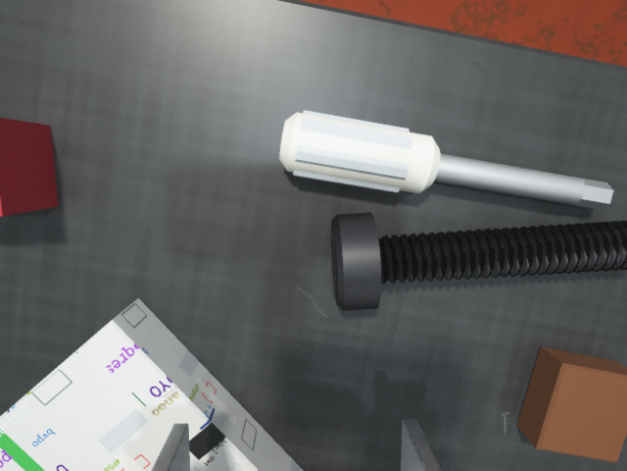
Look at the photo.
- How far back from the lens is the bolt at 464,254, in centimetres? A rough figure will do.
- 14cm.
- How far is it from the block at 576,405 over to the bolt at 464,254, in centimetres? A rough figure will do.
- 7cm.
- What's nearer the camera in this picture, the point at 427,429 or the screwdriver at 412,162?
- The screwdriver at 412,162.
- Given 27cm, is the block at 576,405 nearer the camera than that? Write 1 for yes and 0 for no.
- 1
- What's the distance between the point at 86,333 and the screwdriver at 412,162, in centimetres? A rough figure will do.
- 13cm.
- Check whether the distance from the camera to the point at 343,341 is below 9cm. Write 1 for yes and 0 for no.
- 0
- Tell me the distance from the camera to the point at 86,333. (in centimetres) A rough figure will do.
- 16cm.
- What distance is the point at 245,162 from the camera at, in centimetres? A rough figure will do.
- 15cm.
